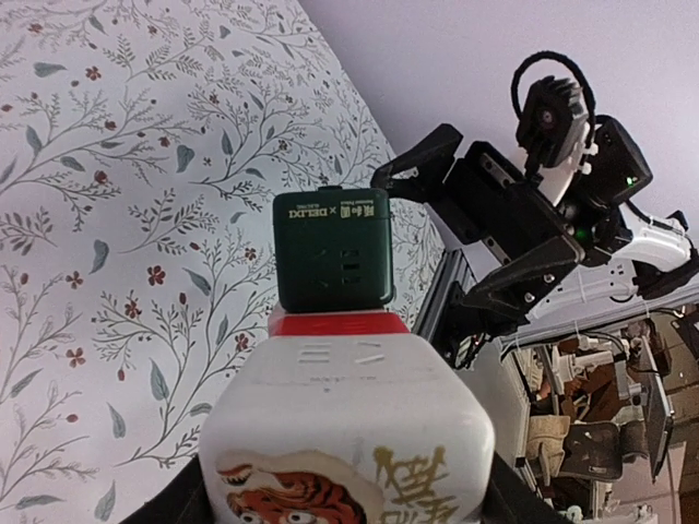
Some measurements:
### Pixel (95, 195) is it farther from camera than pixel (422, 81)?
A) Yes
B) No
B)

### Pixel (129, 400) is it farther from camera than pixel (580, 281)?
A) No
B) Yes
A)

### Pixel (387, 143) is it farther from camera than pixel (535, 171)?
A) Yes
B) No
A)

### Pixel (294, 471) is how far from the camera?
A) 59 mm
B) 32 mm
A)

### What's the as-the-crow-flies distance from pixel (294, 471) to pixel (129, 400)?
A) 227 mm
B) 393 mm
A)

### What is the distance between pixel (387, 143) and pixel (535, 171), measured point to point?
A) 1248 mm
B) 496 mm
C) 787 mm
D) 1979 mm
B)

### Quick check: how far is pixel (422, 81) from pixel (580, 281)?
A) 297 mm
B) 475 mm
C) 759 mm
B)

